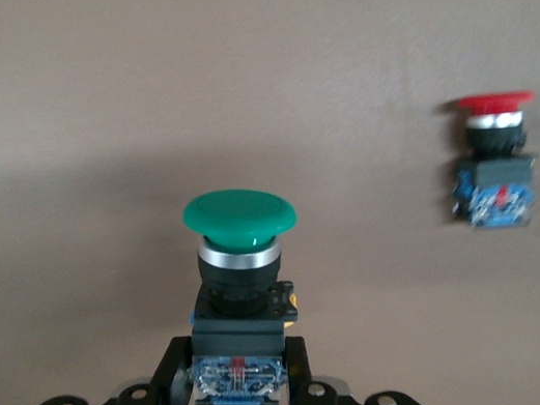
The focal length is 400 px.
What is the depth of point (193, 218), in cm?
13.4
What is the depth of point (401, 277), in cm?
27.2
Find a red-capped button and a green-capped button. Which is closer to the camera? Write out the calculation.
Red-capped button: at (494, 104), depth ≈ 22.1 cm
Green-capped button: at (238, 220), depth ≈ 13.2 cm
Depths: 13.2 < 22.1
Closer to the camera: green-capped button
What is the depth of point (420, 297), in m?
0.275
